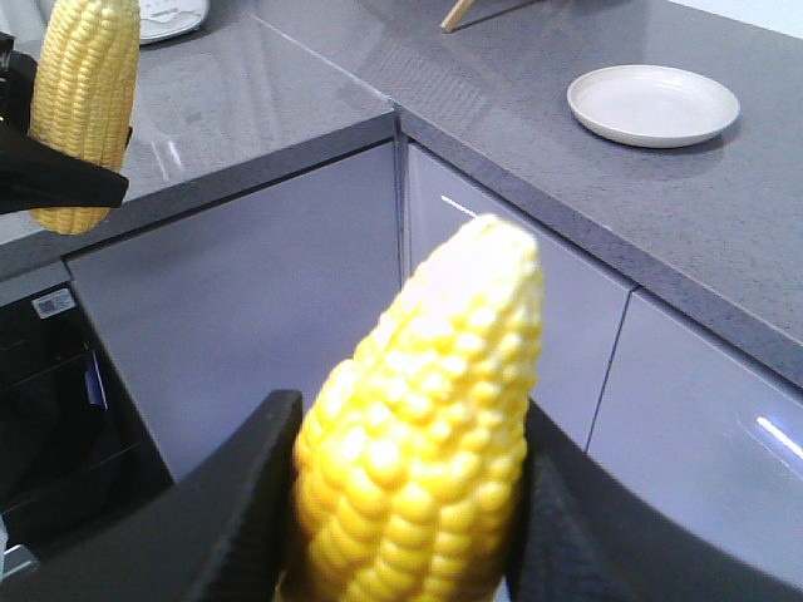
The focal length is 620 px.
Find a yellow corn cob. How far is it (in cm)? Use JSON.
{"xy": [410, 448], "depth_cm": 8.3}
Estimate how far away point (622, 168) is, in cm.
71.2
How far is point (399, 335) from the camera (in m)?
0.09
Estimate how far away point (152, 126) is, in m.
0.87
